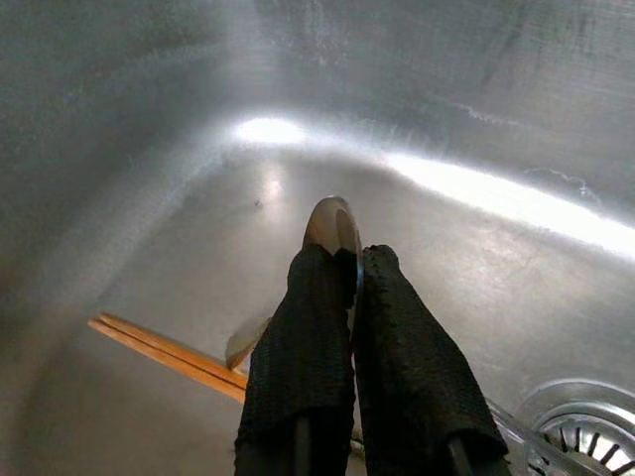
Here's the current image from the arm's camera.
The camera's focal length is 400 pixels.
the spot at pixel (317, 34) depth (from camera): 240 mm
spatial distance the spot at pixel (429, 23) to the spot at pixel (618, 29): 88 mm
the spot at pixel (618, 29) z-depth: 185 mm
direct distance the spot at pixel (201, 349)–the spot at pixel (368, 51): 207 mm
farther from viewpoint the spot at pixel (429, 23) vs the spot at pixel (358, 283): the spot at pixel (429, 23)
